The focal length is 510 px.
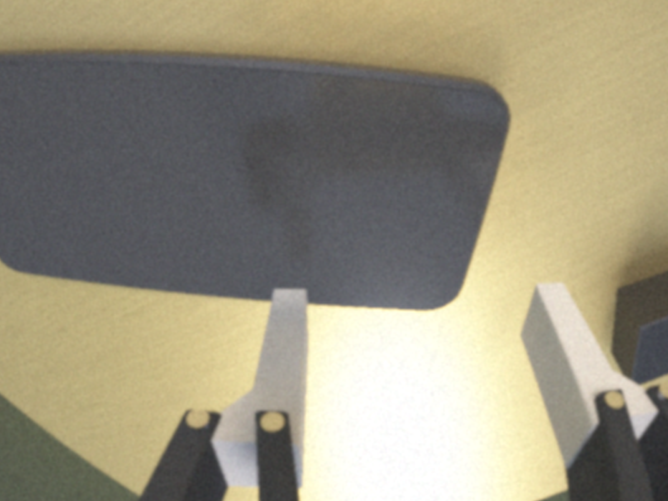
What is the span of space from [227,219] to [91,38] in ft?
0.21

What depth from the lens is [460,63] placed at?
0.12 metres

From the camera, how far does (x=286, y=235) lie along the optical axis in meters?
0.15

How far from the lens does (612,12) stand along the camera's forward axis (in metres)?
0.12

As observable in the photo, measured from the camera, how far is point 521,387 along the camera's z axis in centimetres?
20.6

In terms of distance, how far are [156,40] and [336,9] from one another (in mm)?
47

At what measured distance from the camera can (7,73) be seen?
0.11 metres

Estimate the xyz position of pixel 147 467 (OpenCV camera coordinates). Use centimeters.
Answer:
(-9.8, 11.6, 24.4)

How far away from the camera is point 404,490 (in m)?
0.26

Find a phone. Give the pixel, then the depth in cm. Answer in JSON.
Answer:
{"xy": [232, 172], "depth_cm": 13.4}

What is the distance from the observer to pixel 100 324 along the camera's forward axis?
0.18 metres

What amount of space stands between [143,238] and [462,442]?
17.3 cm

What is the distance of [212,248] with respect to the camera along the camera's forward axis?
14.9 centimetres

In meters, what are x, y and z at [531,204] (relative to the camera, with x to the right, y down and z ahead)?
(0.061, -0.014, 0.151)
